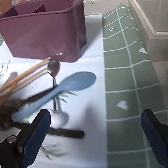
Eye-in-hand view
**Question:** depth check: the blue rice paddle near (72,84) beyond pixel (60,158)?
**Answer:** Yep.

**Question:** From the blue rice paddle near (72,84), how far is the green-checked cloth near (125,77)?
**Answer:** 8.9 cm.

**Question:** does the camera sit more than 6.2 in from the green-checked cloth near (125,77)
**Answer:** Yep.

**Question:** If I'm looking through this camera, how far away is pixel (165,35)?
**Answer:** 19.7 cm.

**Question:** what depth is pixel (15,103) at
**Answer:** 22.5 cm.

